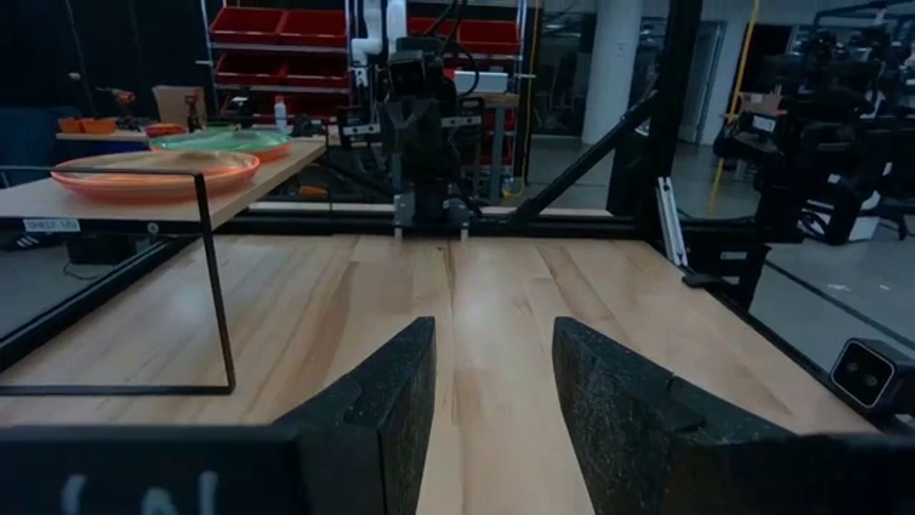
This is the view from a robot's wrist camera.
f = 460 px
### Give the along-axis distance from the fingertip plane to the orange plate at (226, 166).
33.6 cm

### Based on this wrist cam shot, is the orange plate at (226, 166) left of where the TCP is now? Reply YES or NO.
YES

